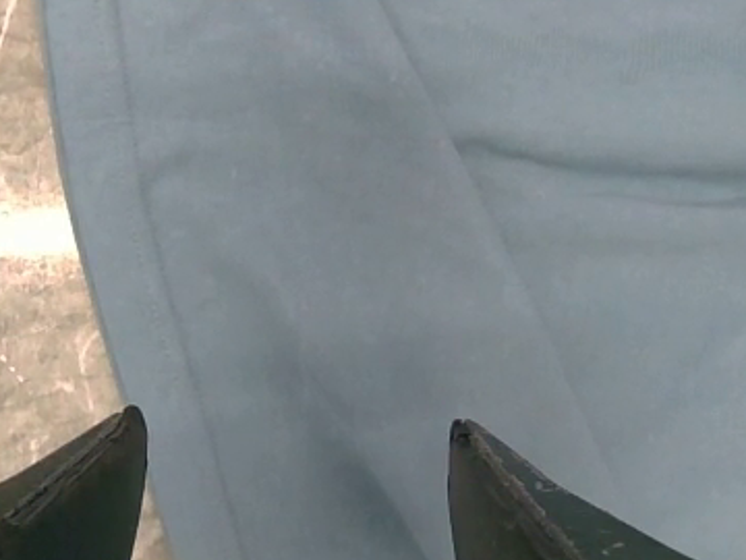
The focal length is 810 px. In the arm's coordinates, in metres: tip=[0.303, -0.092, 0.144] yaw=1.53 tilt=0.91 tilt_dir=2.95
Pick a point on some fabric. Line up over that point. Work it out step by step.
Fabric: pixel (581, 146)
Going straight down, the gripper lands at: (241, 394)
Offset right in the image ≈ 0.123 m
Offset up in the image ≈ 0.091 m
Image right, in the arm's axes = (cos(yaw), sin(yaw)) = (cos(1.53), sin(1.53)) = (0.041, 0.999)
Image up, in the arm's axes = (-sin(yaw), cos(yaw)) = (-0.999, 0.041)
Move = offset right × image right + offset up × image up = 0.123 × (0.041, 0.999) + 0.091 × (-0.999, 0.041) = (-0.086, 0.127) m
Target = tip + move = (0.303, -0.092) + (-0.086, 0.127) = (0.217, 0.035) m
Length of the move = √((-0.086)² + 0.127²) = 0.153 m
Lined up to begin with (within 0.02 m)? 0.153 ≥ 0.02, so no
